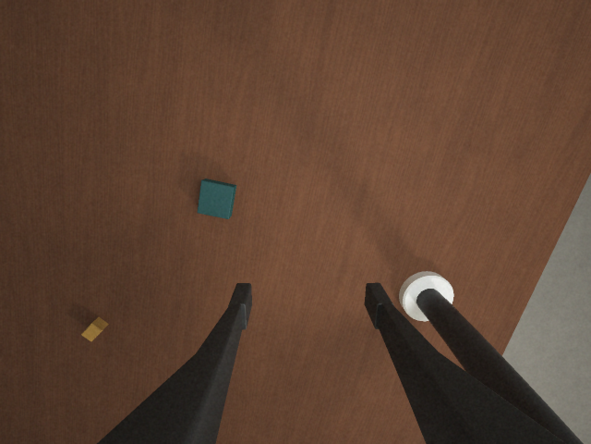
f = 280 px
**Looking at this photo, what's the depth of the spot at column 19, row 320 in inches?**
19.7 in

**How far back from the lens is the block at column 216, row 198 in inches?**
16.7 in

**Compute the depth of the spot at column 534, row 267 in camera coordinates. Use inches.**
19.4 in

**Give the 3D distance separating the spot at column 217, row 185 and the block at column 216, row 198. Use inches.**
0.8 in

**At what distance from the camera does the spot at column 215, row 75 appear in inches?**
15.8 in

